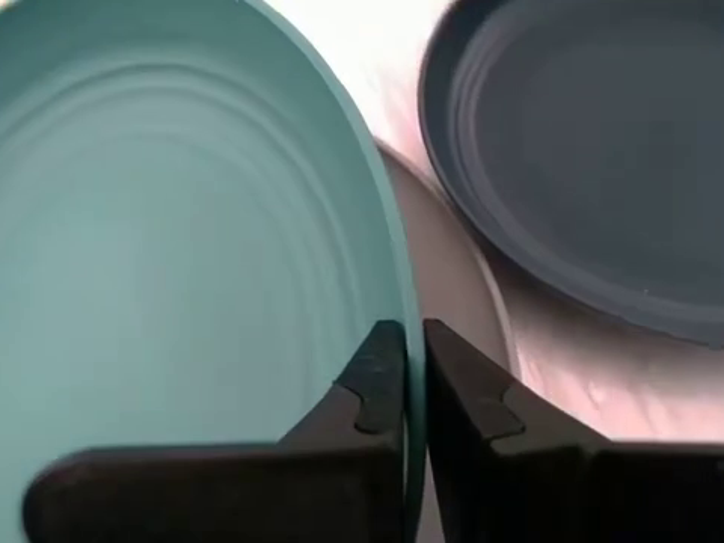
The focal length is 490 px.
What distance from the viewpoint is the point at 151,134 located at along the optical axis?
160 mm

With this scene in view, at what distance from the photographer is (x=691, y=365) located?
160mm

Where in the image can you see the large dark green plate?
[104,272]

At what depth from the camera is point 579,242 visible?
17.9cm

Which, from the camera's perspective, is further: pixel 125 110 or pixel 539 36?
pixel 539 36

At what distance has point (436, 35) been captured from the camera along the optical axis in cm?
19.5

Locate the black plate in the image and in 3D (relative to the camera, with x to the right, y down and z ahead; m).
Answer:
(631, 151), at (0.106, -0.047, 0.192)

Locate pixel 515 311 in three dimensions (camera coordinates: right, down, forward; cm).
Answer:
(5.5, 1.4, 17.7)

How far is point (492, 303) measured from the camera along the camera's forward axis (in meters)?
0.161

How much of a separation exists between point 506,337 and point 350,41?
0.577ft

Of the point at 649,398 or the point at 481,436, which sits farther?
the point at 649,398

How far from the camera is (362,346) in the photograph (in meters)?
0.091

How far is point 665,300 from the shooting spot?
168 mm

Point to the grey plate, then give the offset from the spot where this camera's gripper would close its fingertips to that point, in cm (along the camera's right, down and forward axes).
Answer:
(457,287), offset (2.3, -1.4, 5.9)

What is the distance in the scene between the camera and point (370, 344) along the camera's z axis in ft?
0.300

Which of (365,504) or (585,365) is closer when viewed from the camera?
(365,504)

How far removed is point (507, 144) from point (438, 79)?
3.8cm

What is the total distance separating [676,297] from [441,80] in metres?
0.116

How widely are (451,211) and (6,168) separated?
16.3cm

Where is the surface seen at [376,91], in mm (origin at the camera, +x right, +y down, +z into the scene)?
(7, -86, 233)
